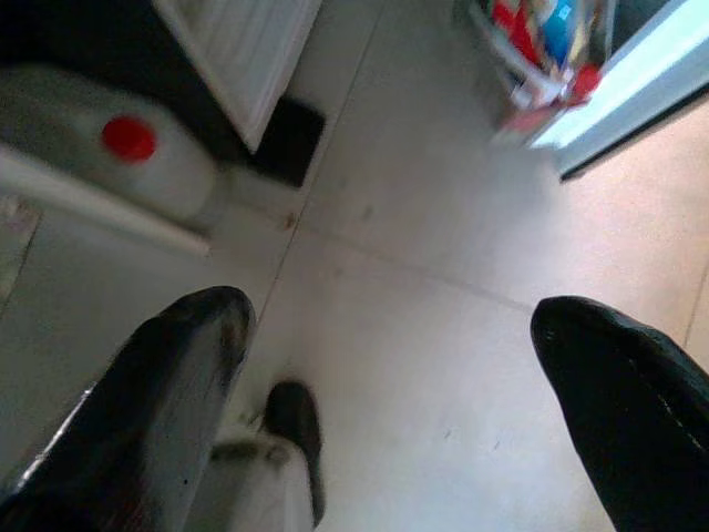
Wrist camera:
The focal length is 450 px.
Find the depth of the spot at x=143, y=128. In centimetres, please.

46.5

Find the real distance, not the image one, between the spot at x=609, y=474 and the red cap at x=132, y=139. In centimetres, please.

49.9

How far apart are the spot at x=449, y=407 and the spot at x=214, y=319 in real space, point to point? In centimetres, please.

61.3

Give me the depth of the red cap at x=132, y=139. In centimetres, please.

46.1

